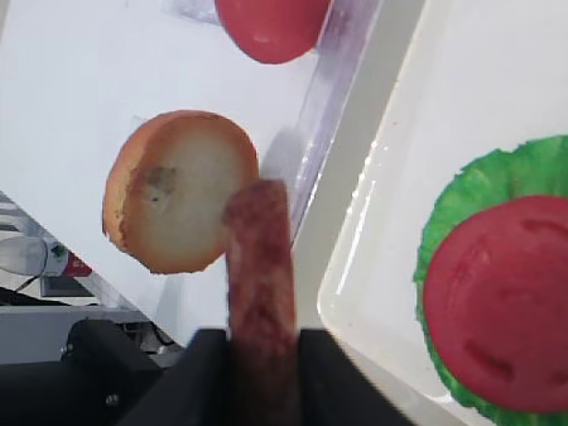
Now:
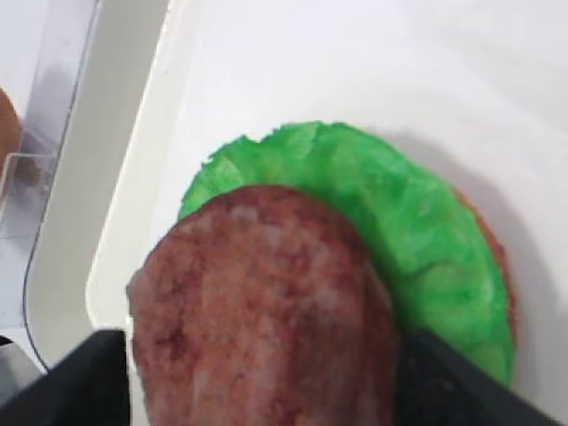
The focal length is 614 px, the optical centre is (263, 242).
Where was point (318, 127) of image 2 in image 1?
[562, 137]
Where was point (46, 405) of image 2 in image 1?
on the gripper
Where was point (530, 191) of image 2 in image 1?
out of view
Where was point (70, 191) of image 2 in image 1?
[315, 214]
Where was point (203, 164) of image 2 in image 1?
[456, 175]
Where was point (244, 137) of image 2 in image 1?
[497, 150]
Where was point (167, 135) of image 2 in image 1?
[396, 169]
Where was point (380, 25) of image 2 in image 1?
out of view
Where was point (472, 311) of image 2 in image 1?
out of view
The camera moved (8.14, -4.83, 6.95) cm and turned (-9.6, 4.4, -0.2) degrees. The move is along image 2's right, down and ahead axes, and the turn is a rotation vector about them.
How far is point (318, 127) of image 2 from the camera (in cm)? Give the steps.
In image 1: (562, 137)
Lens distortion: small
Without the rotation = (562, 137) rotated by (9.6, -4.4, 0.2) degrees = (518, 34)
Parallax in x = 518 - 318 = 200 px
Pixels from centre = 518 - 263 = 255 px
Depth = (focal length * move right - pixels from centre * move ahead) / parallax = (614 * 8.14 - 255 * 6.95) / 200 = (4997.96 - 1772.25) / 200 = 3225.71 / 200 = 16.1 cm
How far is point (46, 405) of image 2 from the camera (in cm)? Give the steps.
In image 1: it moves with the camera, so can't triangulate
Estimated depth ≈ 8.8 cm
